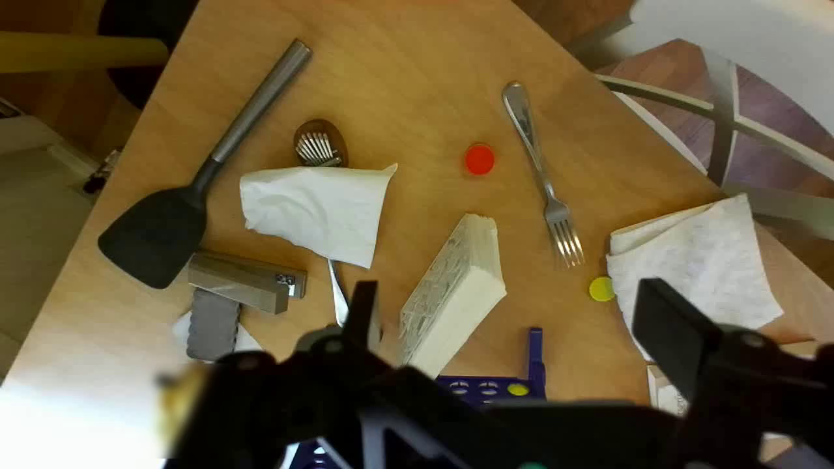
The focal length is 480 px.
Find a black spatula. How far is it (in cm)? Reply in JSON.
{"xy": [156, 234], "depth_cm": 56.0}
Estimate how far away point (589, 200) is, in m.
0.533
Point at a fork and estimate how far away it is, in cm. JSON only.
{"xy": [544, 176], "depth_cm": 52.2}
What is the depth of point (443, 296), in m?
0.433
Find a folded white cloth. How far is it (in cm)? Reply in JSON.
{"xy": [696, 260], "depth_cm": 52.4}
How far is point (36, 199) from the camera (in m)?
1.184
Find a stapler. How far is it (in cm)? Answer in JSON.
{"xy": [247, 280], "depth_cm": 55.9}
